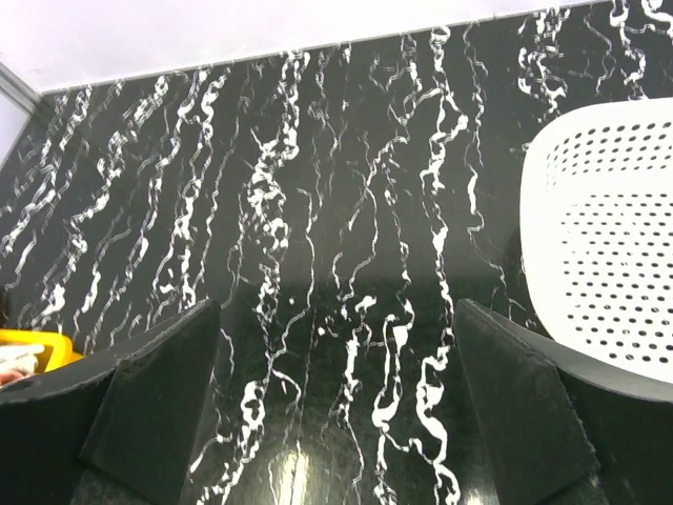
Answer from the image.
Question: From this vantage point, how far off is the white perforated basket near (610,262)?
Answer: 14.8 inches

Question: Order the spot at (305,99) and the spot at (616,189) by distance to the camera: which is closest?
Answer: The spot at (616,189)

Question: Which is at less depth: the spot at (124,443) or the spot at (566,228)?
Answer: The spot at (124,443)

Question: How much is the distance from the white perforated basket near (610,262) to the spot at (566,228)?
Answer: 1.9 inches

